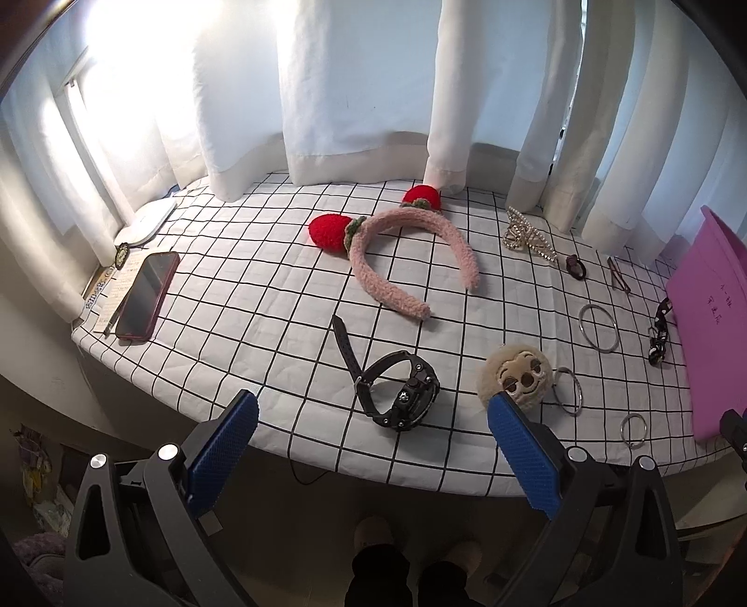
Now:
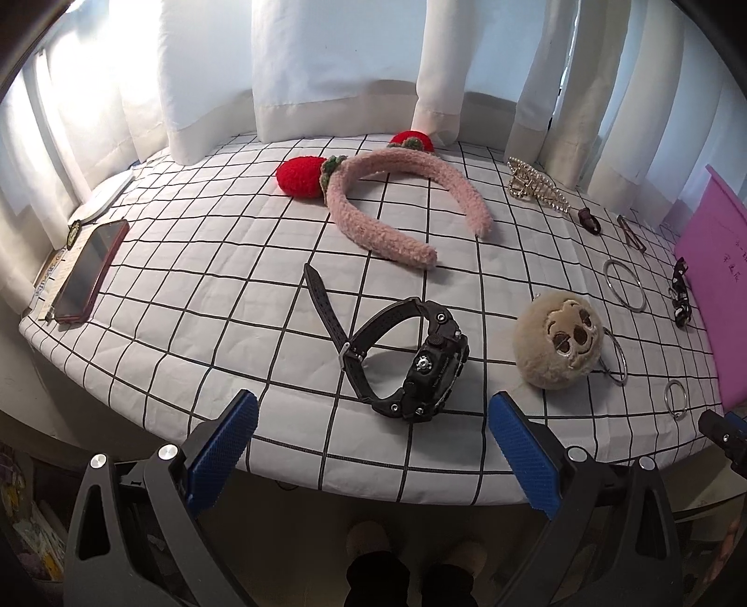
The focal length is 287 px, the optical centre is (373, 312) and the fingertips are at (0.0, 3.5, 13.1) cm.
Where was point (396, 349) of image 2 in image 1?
[394, 380]
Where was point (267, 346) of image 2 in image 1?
[304, 373]
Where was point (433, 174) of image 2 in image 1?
[438, 231]
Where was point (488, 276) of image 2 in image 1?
[470, 325]
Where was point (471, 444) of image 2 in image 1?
[440, 448]
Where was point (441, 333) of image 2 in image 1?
[417, 377]
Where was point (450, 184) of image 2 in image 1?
[450, 241]
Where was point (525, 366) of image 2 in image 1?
[482, 399]
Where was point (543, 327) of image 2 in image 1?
[497, 373]
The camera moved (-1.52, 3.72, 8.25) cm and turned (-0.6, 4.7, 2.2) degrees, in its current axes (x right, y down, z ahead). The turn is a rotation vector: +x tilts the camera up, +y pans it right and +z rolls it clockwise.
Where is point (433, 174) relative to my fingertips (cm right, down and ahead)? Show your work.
Match in image 1: (438, 231)
Lens distortion: too large to triangulate
Depth by eye ≈ 28.5 cm
Right of the camera ≈ 6.6 cm
Down from the camera ≈ -15.1 cm
Offset = (right, down, depth) - fingertips = (6.6, -15.1, 28.5) - (0.0, 3.5, 13.1) = (6.6, -18.6, 15.4) cm
Is that point where the fingertips would close? no
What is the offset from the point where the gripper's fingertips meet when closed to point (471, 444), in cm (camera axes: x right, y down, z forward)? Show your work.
Match in image 1: (440, 448)
Lens distortion: noticeable, but triangulation still works here
With the camera's turn undone = (440, 448) rotated by (0.6, -4.7, -2.2) degrees = (420, 440)
Shift in x = 420 - 471 = -51 px
Pixels from centre = 420 - 373 = 47 px
Depth = (focal length · move right - pixels from centre · move ahead) / shift = (287 · (-1.52) - 47 · 8.25) / (-51) = (-436.24 - 387.75) / (-51) = -823.99 / (-51) = 16.2 cm
Right of the camera ≈ 6.2 cm
Down from the camera ≈ 8.4 cm
Offset = (right, down, depth) - fingertips = (6.2, 8.4, 16.2) - (0.0, 3.5, 13.1) = (6.2, 4.9, 3.1) cm
Is that point where the fingertips would close? no
